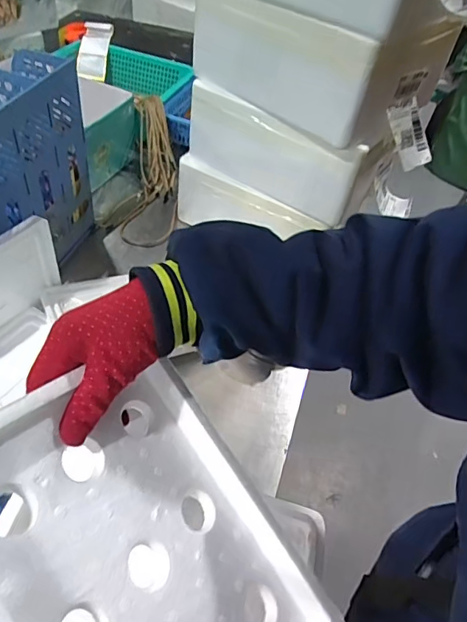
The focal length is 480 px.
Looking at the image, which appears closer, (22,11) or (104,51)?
(22,11)

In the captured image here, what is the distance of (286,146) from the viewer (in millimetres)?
684

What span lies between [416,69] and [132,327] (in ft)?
1.690

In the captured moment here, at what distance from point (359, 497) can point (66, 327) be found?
125.9 cm

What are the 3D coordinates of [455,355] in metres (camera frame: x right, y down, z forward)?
(0.139, 0.027, 0.319)

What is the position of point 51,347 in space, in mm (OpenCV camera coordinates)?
(-125, 25, 318)

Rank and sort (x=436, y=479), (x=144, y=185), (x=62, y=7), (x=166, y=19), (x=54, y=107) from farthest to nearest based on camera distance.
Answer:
(x=62, y=7), (x=166, y=19), (x=436, y=479), (x=144, y=185), (x=54, y=107)

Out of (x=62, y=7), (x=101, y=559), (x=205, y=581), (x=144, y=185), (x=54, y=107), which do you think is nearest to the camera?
(x=101, y=559)

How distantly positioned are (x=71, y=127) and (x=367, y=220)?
516 millimetres

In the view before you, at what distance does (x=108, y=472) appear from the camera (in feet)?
1.064

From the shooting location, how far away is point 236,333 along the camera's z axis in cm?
33.1

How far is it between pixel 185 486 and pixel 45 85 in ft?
1.771

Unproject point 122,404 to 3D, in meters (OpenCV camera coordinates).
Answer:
(-0.088, 0.073, 0.371)

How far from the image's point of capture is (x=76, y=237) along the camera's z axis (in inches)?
32.25

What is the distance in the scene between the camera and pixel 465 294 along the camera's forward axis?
0.303 m

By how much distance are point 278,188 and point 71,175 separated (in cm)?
33.2

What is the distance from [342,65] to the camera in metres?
0.541

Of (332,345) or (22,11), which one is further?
(22,11)

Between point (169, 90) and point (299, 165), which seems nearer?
point (299, 165)

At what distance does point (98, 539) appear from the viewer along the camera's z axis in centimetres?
29.9

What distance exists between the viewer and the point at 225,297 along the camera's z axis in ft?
1.064

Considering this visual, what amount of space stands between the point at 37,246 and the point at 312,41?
0.436 m

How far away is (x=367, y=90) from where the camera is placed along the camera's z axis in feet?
1.812
